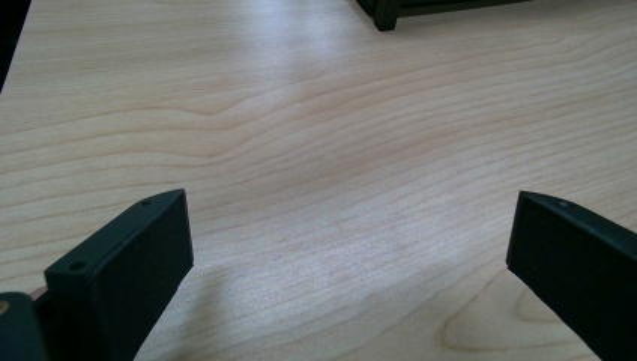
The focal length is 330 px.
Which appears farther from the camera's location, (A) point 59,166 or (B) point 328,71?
(B) point 328,71

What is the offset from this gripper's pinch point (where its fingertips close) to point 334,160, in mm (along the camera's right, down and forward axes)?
(-3, -16, 25)

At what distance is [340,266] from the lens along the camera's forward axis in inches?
4.41

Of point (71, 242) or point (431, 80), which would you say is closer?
point (71, 242)

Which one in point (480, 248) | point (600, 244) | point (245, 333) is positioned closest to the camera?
point (600, 244)

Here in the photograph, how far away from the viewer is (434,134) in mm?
151

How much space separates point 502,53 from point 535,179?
0.094 m

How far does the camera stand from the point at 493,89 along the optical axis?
0.564 feet

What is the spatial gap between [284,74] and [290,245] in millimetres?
95

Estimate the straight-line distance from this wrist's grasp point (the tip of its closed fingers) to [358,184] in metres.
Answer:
0.021

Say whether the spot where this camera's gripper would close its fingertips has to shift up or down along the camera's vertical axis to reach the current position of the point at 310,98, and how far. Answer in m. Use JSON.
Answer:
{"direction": "up", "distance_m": 0.048}

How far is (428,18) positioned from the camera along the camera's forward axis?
210 mm

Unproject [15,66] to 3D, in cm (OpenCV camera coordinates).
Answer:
(-15.1, -5.7, 16.2)

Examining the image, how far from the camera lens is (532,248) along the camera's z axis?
7.9cm

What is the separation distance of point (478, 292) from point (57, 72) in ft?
0.695

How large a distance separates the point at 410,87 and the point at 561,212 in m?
0.112

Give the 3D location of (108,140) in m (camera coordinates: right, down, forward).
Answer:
(-0.090, -0.017, 0.138)

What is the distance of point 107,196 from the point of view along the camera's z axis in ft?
0.403

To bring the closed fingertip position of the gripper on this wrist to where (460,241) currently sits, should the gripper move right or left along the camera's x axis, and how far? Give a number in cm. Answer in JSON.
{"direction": "right", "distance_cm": 4.3}

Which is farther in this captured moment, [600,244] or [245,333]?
[245,333]

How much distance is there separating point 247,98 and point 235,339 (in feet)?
0.349

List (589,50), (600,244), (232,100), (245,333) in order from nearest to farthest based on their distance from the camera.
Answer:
(600,244) < (245,333) < (232,100) < (589,50)

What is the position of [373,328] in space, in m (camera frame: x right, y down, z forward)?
(0.017, 0.046, 0.101)

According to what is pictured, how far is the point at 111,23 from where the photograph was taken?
18.8cm

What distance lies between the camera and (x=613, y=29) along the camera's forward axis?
214mm

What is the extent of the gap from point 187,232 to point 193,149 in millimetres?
61

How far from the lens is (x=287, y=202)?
0.412ft
